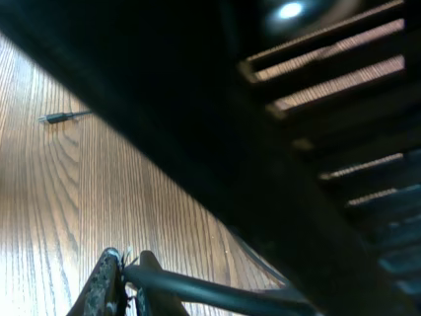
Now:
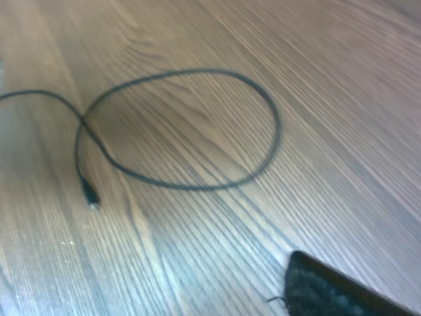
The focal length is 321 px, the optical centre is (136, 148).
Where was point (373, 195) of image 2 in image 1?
out of view
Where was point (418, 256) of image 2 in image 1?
out of view
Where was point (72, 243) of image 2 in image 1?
hidden
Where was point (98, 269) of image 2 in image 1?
out of view
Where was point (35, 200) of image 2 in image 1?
[122, 233]
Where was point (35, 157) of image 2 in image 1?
[135, 186]
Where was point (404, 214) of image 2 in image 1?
out of view
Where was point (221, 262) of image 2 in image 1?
out of view
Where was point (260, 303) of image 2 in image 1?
out of view
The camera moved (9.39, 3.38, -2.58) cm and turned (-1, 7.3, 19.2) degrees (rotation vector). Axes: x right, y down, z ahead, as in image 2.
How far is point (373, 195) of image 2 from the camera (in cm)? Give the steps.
Match in image 1: out of view, so can't triangulate
Estimated depth: about 29.7 cm
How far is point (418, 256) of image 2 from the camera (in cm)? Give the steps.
Match in image 1: out of view, so can't triangulate
Estimated depth: about 26.9 cm
